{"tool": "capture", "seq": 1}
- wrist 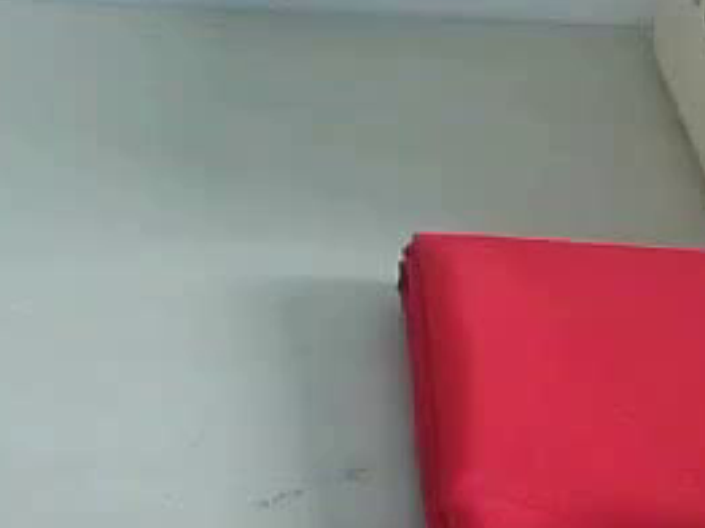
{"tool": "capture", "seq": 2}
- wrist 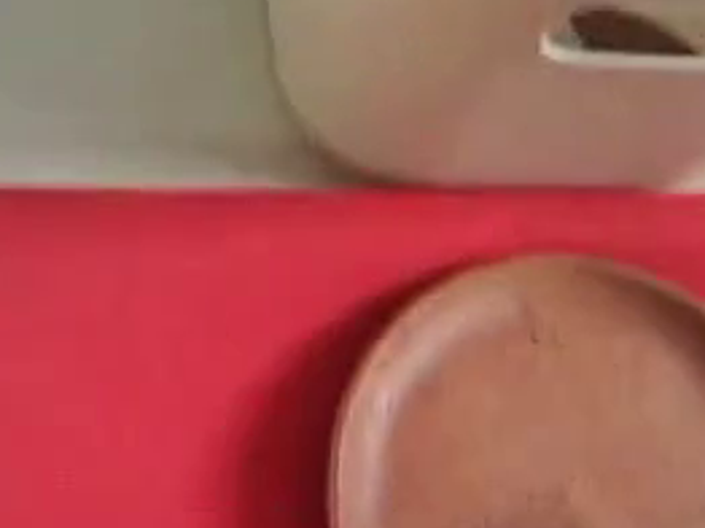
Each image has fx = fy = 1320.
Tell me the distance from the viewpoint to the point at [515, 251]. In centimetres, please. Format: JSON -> {"estimate_cm": 39.8}
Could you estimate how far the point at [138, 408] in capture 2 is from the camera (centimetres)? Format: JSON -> {"estimate_cm": 34.5}
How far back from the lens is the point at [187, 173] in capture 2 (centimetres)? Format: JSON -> {"estimate_cm": 39.7}
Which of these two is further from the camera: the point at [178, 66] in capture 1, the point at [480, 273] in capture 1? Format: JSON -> {"estimate": "point at [178, 66] in capture 1"}
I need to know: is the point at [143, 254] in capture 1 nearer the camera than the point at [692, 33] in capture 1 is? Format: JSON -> {"estimate": true}
